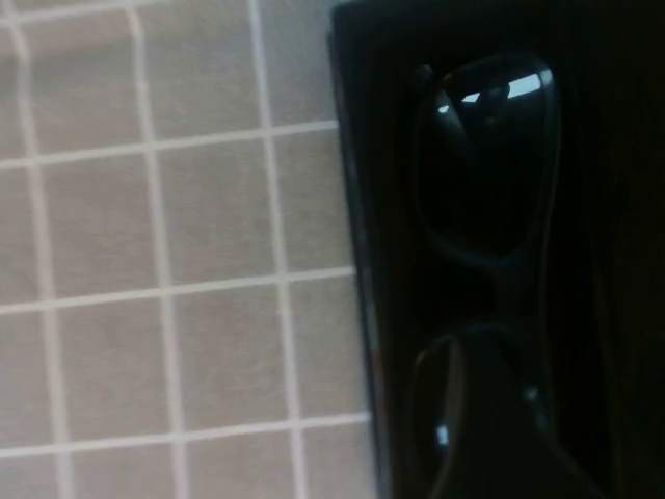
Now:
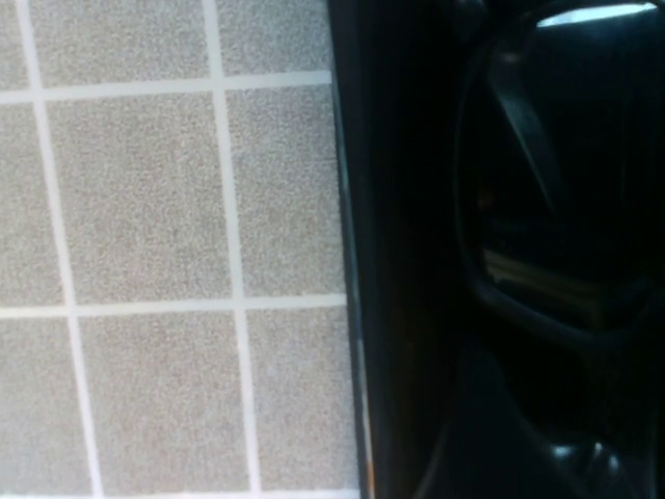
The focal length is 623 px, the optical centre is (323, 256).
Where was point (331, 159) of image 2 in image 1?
[342, 175]
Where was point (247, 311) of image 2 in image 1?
[288, 283]
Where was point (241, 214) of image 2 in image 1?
[283, 216]
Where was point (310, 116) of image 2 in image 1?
[327, 149]
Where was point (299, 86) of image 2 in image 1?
[319, 131]
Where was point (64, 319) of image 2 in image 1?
[159, 297]
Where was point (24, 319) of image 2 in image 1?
[131, 298]
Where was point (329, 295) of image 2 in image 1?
[344, 267]
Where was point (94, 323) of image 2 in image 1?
[180, 299]
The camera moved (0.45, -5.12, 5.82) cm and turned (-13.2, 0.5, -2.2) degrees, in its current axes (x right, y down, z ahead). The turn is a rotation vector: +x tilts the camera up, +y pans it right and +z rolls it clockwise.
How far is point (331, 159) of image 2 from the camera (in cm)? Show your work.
In image 1: (342, 175)
Lens distortion: small
With the camera's turn undone = (342, 175) rotated by (13.2, -0.5, 2.2) degrees = (344, 23)
Shift in y = 23 − 159 = -136 px
Pixels from centre = 23 − 256 = -233 px
Depth = (focal length × move down − pixels from centre × move ahead) / shift = (623 × (-5.12) − (-233) × 5.82) / (-136) = (-3189.76 − (-1356.06)) / (-136) = -1833.7 / (-136) = 13.5 cm
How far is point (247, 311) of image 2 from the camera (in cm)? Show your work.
In image 1: (288, 283)
Lens distortion: small
With the camera's turn undone = (288, 283) rotated by (13.2, -0.5, 2.2) degrees = (284, 137)
Shift in y = 137 − 311 = -174 px
Pixels from centre = 137 − 256 = -119 px
Depth = (focal length × move down − pixels from centre × move ahead) / shift = (623 × (-5.12) − (-119) × 5.82) / (-174) = (-3189.76 − (-692.58)) / (-174) = -2497.18 / (-174) = 14.4 cm
